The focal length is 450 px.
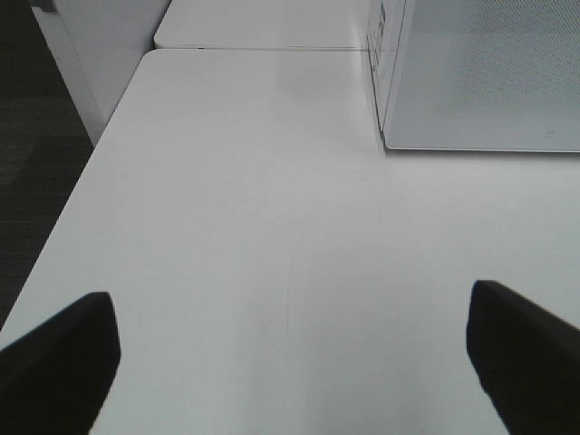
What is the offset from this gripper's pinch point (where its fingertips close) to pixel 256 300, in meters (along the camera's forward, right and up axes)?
(0.283, -0.028, -0.061)

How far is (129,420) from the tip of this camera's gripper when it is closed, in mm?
281

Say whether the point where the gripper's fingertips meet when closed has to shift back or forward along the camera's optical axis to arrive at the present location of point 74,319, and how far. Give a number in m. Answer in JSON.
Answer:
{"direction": "back", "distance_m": 0.021}

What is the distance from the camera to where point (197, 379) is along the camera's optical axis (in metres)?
0.357

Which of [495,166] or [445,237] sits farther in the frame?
[495,166]

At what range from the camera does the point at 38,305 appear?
40.2 cm

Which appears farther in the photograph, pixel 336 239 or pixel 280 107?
pixel 280 107

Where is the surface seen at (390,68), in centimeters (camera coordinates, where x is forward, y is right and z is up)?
(46.8, 10.6, 13.5)

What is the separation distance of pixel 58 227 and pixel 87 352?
408 mm

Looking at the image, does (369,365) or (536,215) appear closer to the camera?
(369,365)

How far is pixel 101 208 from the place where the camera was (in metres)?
0.480

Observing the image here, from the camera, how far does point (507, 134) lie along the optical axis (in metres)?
0.499

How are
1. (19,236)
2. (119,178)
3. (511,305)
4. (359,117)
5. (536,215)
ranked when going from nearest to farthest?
1. (511,305)
2. (536,215)
3. (119,178)
4. (359,117)
5. (19,236)

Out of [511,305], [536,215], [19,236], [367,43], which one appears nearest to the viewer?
[511,305]

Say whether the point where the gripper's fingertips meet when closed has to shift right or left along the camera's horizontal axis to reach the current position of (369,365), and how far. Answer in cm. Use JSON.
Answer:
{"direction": "right", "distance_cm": 6.5}

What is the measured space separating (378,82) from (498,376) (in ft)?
1.566

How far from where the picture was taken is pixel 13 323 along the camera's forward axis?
15.40 inches

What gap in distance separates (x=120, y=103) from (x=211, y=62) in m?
0.152

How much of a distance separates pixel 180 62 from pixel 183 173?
0.240 m

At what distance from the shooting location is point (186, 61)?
678 mm

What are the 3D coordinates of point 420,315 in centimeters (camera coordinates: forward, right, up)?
(39.2, 11.5, -10.3)

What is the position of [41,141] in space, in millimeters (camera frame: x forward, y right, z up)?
(1590, -870, 197)

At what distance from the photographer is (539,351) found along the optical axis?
9.0 cm

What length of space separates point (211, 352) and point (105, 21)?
444 millimetres

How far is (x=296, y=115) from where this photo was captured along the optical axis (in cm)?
58.6

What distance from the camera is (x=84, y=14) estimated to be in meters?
0.531

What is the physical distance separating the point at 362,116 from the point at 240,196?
8.06 inches
